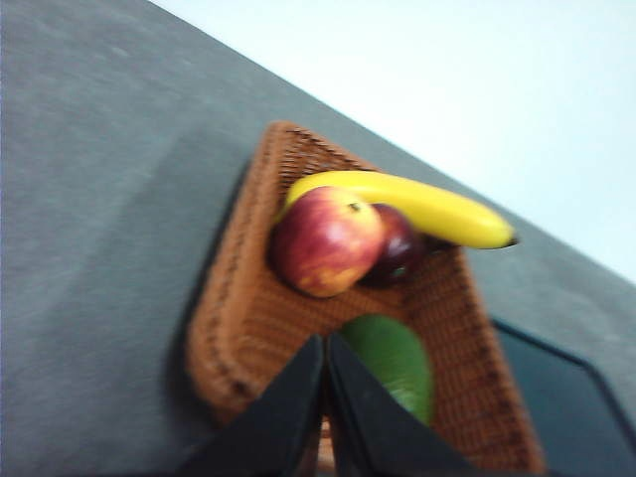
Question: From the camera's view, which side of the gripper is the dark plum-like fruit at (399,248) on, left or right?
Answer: right

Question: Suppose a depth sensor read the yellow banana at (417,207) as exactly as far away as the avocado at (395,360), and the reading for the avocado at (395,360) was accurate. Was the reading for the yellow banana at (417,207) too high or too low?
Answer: too low

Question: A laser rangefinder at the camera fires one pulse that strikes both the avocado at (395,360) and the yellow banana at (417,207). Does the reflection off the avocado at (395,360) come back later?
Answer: no

